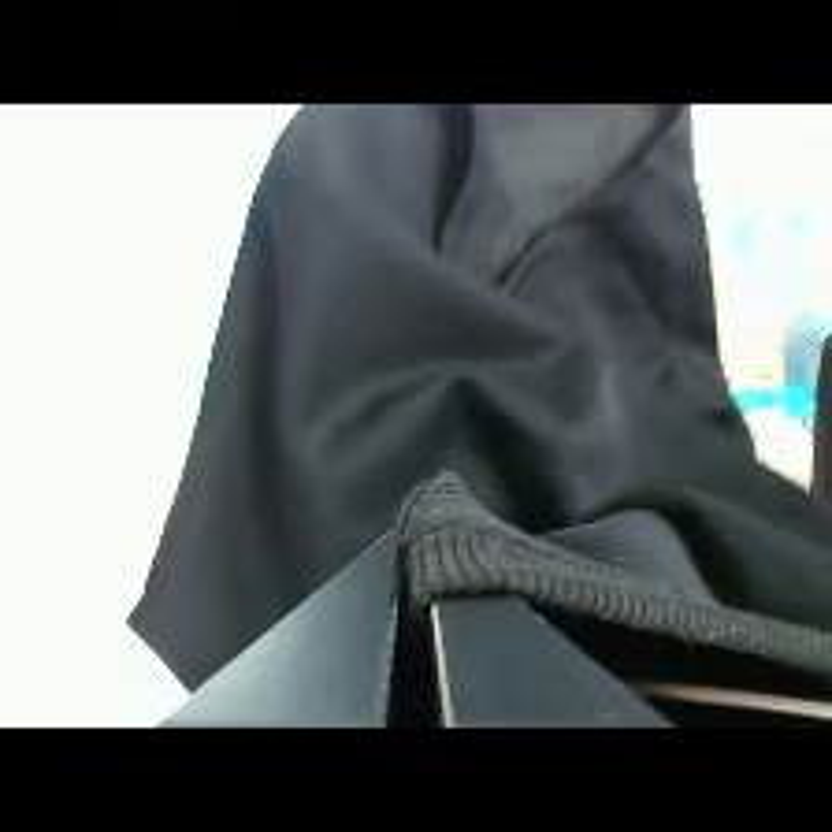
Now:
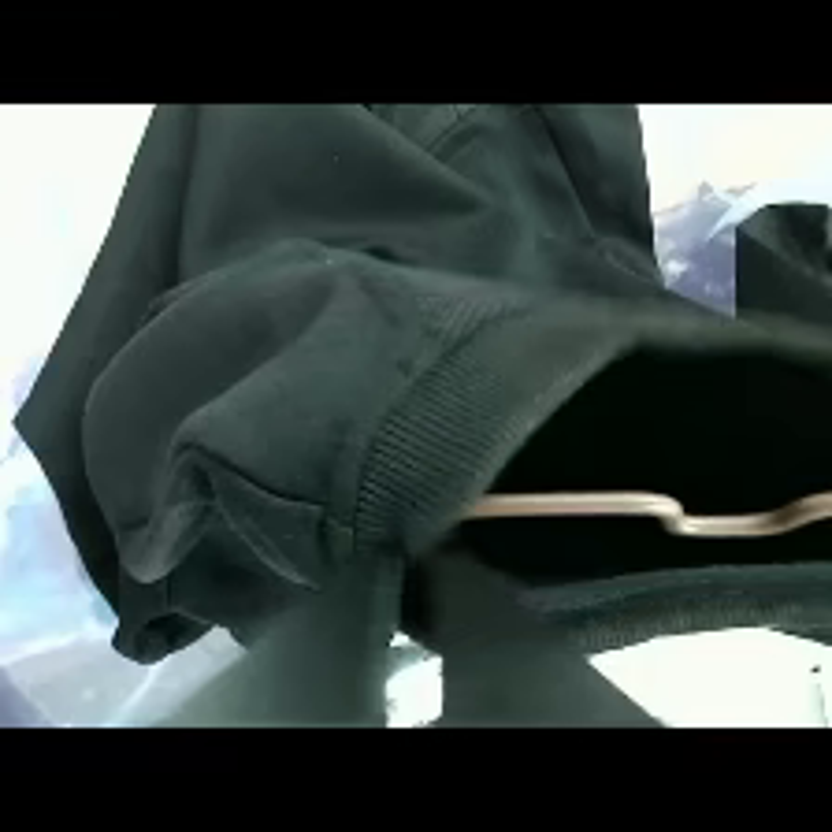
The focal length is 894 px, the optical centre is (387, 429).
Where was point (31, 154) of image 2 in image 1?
[150, 247]
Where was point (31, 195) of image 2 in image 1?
[141, 286]
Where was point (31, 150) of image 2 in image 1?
[151, 243]
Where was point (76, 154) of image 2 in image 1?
[193, 254]
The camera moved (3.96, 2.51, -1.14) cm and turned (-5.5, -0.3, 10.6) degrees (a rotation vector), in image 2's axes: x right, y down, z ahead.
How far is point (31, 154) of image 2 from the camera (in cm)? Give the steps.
Match in image 1: (150, 247)
Lens distortion: small
With the camera's turn undone = (150, 247) rotated by (5.5, 0.3, -10.6) degrees = (112, 204)
Disparity in x = 112 - 31 = 81 px
Pixels from centre = 112 - 387 = -275 px
Depth = (focal length * move right - pixels from centre * move ahead) / disparity = (894 * 3.96 - (-275) * (-1.14)) / 81 = (3540.24 - 313.5) / 81 = 3226.74 / 81 = 39.8 cm
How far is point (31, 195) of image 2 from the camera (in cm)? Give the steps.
Match in image 1: (141, 286)
Lens distortion: small
With the camera's turn undone = (141, 286) rotated by (5.5, 0.3, -10.6) degrees = (111, 246)
Disparity in x = 111 - 31 = 80 px
Pixels from centre = 111 - 387 = -276 px
Depth = (focal length * move right - pixels from centre * move ahead) / disparity = (894 * 3.96 - (-276) * (-1.14)) / 80 = (3540.24 - 314.64) / 80 = 3225.6 / 80 = 40.3 cm
